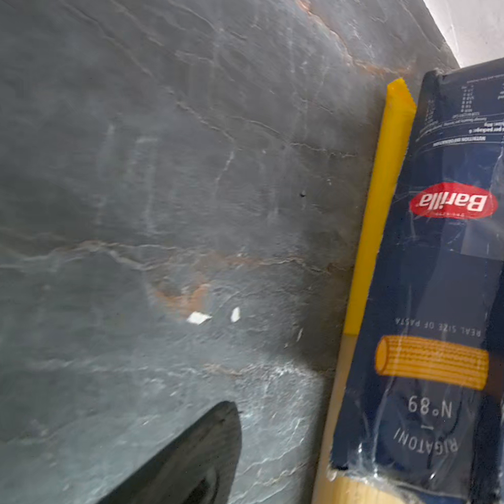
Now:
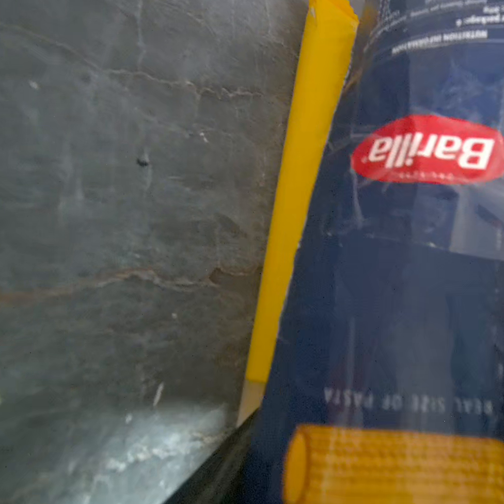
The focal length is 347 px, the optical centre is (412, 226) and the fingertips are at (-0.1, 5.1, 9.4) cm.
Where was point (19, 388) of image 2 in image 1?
[246, 312]
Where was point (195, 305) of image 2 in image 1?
[319, 284]
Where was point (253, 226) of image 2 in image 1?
[350, 239]
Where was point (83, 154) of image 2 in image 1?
[279, 188]
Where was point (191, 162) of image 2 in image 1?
[323, 196]
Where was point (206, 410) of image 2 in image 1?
[321, 353]
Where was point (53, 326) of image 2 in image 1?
[261, 281]
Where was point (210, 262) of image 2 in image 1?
[327, 258]
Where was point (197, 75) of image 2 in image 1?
[328, 145]
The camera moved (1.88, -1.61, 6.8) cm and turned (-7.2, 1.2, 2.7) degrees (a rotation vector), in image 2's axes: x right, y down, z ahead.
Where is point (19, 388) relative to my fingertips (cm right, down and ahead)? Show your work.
In image 1: (246, 312)
Lens distortion: small
Without the rotation = (246, 312) rotated by (7.2, -1.2, -2.7) degrees = (244, 275)
Disparity in x = 244 − 19 = 225 px
Pixels from centre = 244 − 412 = -168 px
Depth = (focal length × move right − pixels from centre × move ahead) / disparity = (347 × 1.88 − (-168) × 6.8) / 225 = (652.36 − (-1142.4)) / 225 = 1794.76 / 225 = 8.0 cm
Right of the camera ≈ -9.0 cm
Down from the camera ≈ 3.5 cm
From the fingertips = (right, down, depth) − fingertips = (-9.0, 3.5, 8.0) − (-0.1, 5.1, 9.4) = (-8.9, -1.6, -1.4) cm
Is that point where the fingertips would close? no
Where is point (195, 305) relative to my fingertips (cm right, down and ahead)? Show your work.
In image 1: (319, 284)
Lens distortion: small
Without the rotation = (319, 284) rotated by (7.2, -1.2, -2.7) degrees = (314, 245)
Disparity in x = 314 − 195 = 119 px
Pixels from centre = 314 − 412 = -98 px
Depth = (focal length × move right − pixels from centre × move ahead) / disparity = (347 × 1.88 − (-98) × 6.8) / 119 = (652.36 − (-666.4)) / 119 = 1318.76 / 119 = 11.1 cm
Right of the camera = (x − centre x) × depth / focal length = (195 − 412) × 11.1 / 347 = -6.9 cm
Down from the camera = (y − centre y) × depth / focal length = (305 − 226) × 11.1 / 347 = 2.5 cm
From the fingertips = (right, down, depth) − fingertips = (-6.9, 2.5, 11.1) − (-0.1, 5.1, 9.4) = (-6.8, -2.6, 1.7) cm
Is that point where the fingertips would close? no
